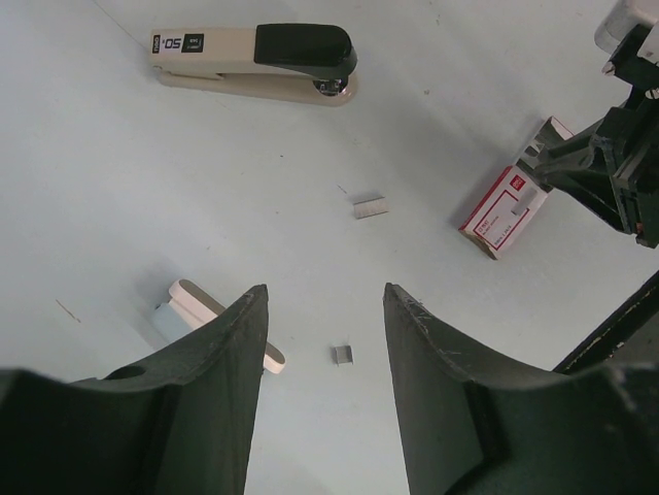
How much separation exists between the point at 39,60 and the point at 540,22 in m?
0.400

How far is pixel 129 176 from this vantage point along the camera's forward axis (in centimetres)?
31.3

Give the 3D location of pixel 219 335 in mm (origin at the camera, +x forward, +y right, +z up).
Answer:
(99, -28, -21)

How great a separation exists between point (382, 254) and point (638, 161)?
0.180 meters

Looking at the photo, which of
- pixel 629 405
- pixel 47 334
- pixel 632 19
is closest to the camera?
pixel 629 405

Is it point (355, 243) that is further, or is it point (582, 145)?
point (355, 243)

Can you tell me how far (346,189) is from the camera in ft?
1.062

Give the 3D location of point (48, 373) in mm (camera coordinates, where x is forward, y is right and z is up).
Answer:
(314, -224, -97)

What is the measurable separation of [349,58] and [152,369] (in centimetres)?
24.1

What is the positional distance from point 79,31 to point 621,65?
1.176 ft

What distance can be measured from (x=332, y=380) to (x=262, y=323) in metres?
0.208

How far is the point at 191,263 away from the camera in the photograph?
0.318m

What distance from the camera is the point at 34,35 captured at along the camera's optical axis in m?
0.306

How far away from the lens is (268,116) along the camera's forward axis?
12.53 inches

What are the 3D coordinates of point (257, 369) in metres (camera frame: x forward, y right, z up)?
(0.132, -0.025, -0.039)

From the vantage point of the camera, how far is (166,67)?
29.2 centimetres

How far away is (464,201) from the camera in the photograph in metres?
0.330

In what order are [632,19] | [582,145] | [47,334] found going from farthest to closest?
[47,334], [582,145], [632,19]

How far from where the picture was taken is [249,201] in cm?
31.9

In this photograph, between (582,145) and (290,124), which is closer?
(582,145)

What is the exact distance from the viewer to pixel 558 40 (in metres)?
0.331

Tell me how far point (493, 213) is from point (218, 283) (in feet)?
0.743

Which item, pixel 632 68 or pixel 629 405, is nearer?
pixel 629 405
